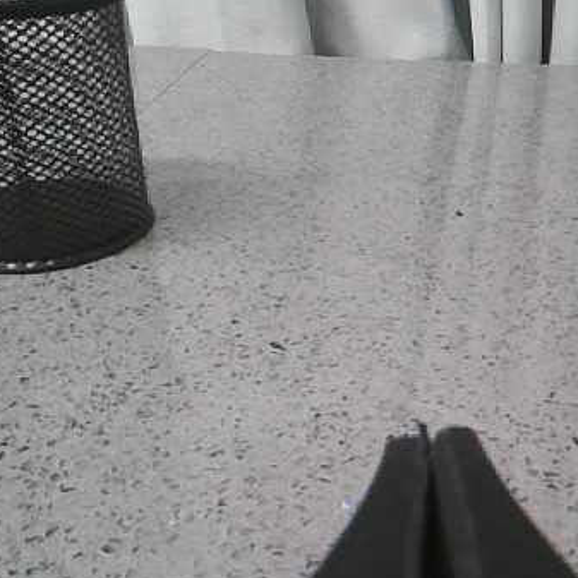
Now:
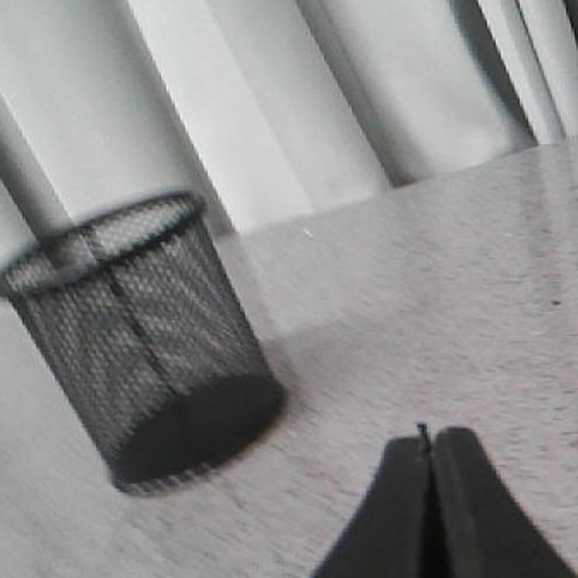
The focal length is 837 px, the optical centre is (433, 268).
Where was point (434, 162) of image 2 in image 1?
[365, 43]
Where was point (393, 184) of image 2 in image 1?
[316, 51]
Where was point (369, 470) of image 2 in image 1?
[227, 317]
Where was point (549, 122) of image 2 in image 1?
[491, 43]
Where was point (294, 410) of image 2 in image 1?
[157, 234]
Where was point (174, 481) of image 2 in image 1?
[3, 261]
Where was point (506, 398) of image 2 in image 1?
[387, 287]
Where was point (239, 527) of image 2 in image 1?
[70, 334]
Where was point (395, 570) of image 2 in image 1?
on the gripper
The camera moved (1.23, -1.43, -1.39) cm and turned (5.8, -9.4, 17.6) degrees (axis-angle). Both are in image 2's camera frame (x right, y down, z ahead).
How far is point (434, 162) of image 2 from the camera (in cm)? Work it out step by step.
In image 1: (365, 43)
Lens distortion: small
Without the rotation = (365, 43) rotated by (-5.8, 9.4, -17.6) degrees = (450, 141)
Shift in y = 141 − 162 = -21 px
Pixels from centre = 141 − 268 = -127 px
Depth = (focal length × move down − pixels from centre × move ahead) ÷ shift = (837 × (-1.43) − (-127) × (-1.39)) ÷ (-21) = (-1196.91 − 176.53) ÷ (-21) = -1373.44 ÷ (-21) = 65.4 cm
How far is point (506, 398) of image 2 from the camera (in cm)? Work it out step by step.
In image 1: (387, 287)
Lens distortion: small
Without the rotation = (387, 287) rotated by (-5.8, 9.4, -17.6) degrees = (544, 364)
Shift in x = 544 − 506 = 38 px
Pixels from centre = 544 − 433 = 111 px
Depth = (focal length × move right − pixels from centre × move ahead) ÷ shift = (837 × 1.23 − 111 × (-1.39)) ÷ 38 = (1029.51 − (-154.29)) ÷ 38 = 1183.8 ÷ 38 = 31.2 cm
